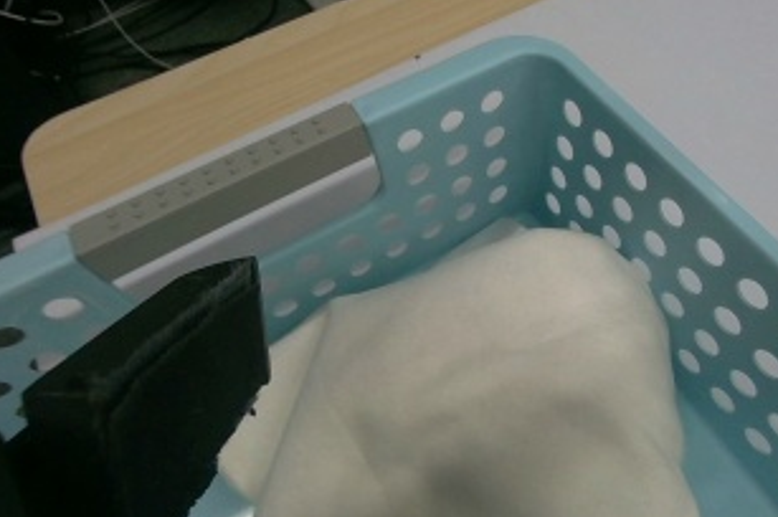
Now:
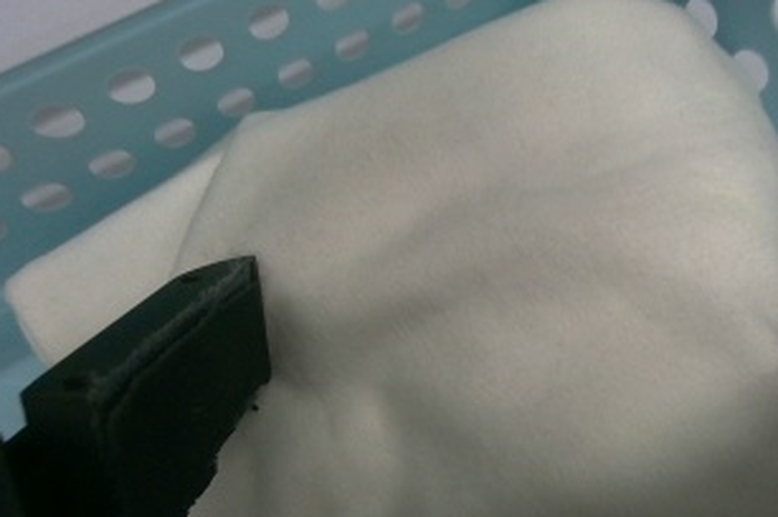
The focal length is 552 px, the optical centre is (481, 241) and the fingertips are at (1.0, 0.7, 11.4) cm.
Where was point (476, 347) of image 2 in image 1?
[478, 444]
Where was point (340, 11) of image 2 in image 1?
[390, 232]
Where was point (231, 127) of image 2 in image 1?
[322, 304]
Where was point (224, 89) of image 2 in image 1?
[318, 281]
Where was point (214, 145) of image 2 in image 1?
[308, 315]
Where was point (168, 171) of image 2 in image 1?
[279, 333]
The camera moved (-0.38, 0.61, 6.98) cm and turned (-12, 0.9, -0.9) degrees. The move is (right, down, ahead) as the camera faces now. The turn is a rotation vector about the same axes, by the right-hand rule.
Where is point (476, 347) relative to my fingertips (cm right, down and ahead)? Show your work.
In image 1: (478, 444)
Lens distortion: small
Corrected for the turn = (478, 444) rotated by (12, -0.9, 0.9) degrees = (468, 320)
Disparity in y = 320 - 347 = -27 px
Pixels from centre = 320 - 241 = 79 px
Depth = (focal length · move down - pixels from centre · move ahead) / disparity = (552 · 0.61 - 79 · 6.98) / (-27) = (336.72 - 551.42) / (-27) = -214.7 / (-27) = 8.0 cm
Right of the camera = (x - centre x) · depth / focal length = (476 - 481) · 8.0 / 552 = -0.1 cm
Down from the camera = (y - centre y) · depth / focal length = (347 - 241) · 8.0 / 552 = 1.5 cm
From the fingertips = (right, down, depth) - fingertips = (-0.1, 1.5, 8.0) - (1.0, 0.7, 11.4) = (-1.1, 0.8, -3.4) cm
Between the fingers? maybe
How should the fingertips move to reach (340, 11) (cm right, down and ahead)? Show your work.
In image 1: (390, 232)
Lens distortion: small
Corrected for the turn = (390, 232) rotated by (12, -0.9, 0.9) degrees = (380, 112)
Disparity in y = 112 - 11 = 101 px
Pixels from centre = 112 - 241 = -129 px
Depth = (focal length · move down - pixels from centre · move ahead) / disparity = (552 · 0.61 - (-129) · 6.98) / 101 = (336.72 - (-900.42)) / 101 = 1237.14 / 101 = 12.2 cm
Right of the camera = (x - centre x) · depth / focal length = (340 - 481) · 12.2 / 552 = -3.1 cm
Down from the camera = (y - centre y) · depth / focal length = (11 - 241) · 12.2 / 552 = -5.1 cm
From the fingertips = (right, down, depth) - fingertips = (-3.1, -5.1, 12.2) - (1.0, 0.7, 11.4) = (-4.1, -5.8, 0.8) cm
Between the fingers? no
